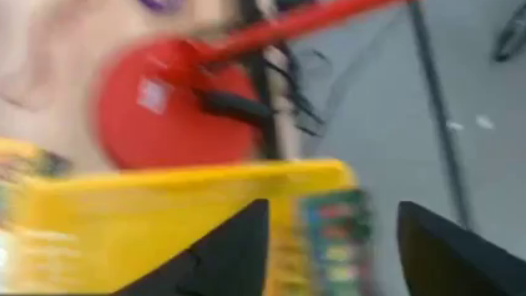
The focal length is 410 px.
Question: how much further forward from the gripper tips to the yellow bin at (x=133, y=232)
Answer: 0.092 m.

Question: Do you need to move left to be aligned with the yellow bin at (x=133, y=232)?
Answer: Yes.

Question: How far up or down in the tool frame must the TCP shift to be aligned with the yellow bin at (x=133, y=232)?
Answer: Down by 0.065 m.

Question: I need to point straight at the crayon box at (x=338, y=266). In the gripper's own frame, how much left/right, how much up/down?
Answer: Right by 0.003 m and down by 0.043 m.

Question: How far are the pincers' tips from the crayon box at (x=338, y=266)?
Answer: 0.055 m.

